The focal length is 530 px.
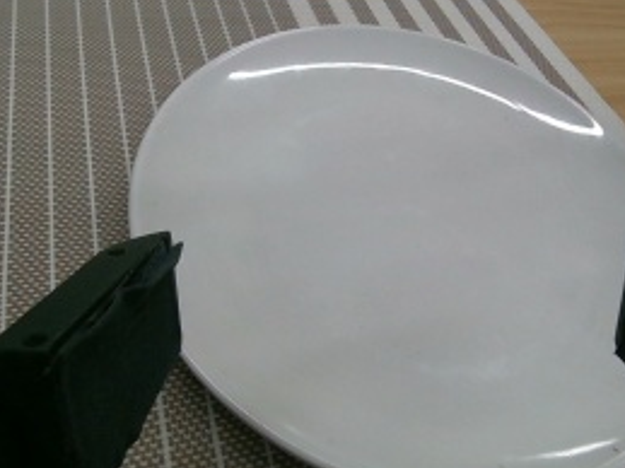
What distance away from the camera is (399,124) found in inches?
8.79

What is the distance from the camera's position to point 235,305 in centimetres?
16.4

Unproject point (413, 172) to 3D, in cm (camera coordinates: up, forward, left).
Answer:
(2.5, 20.9, -4.1)

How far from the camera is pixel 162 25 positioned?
0.812 feet

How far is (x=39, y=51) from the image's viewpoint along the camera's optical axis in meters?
0.225

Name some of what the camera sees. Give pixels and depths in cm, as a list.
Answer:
- plate (382, 266): 18.1 cm
- mat (20, 121): 20.0 cm

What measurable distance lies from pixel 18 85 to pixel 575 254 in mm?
227

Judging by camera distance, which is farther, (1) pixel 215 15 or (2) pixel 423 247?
(1) pixel 215 15

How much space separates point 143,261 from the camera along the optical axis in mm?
81

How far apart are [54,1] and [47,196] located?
0.386 feet

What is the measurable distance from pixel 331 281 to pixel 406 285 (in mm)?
26

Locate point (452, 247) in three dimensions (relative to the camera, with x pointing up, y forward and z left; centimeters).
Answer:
(-0.5, 19.1, -5.2)

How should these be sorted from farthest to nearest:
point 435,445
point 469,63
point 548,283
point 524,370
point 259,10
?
point 259,10, point 469,63, point 548,283, point 524,370, point 435,445

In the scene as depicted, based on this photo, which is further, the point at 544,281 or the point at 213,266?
the point at 544,281

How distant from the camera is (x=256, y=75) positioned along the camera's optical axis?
0.700ft

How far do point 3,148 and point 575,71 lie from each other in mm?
278

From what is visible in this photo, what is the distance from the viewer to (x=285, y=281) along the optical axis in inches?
6.77

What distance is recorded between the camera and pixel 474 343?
0.557 ft
